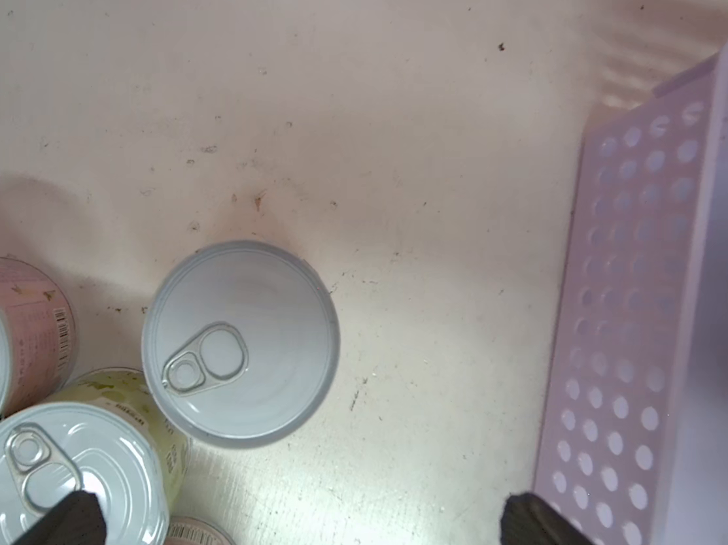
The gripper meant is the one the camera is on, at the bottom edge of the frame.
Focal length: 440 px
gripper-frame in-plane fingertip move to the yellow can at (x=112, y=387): Left 79 mm / down 38 mm
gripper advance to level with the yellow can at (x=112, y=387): 83 mm
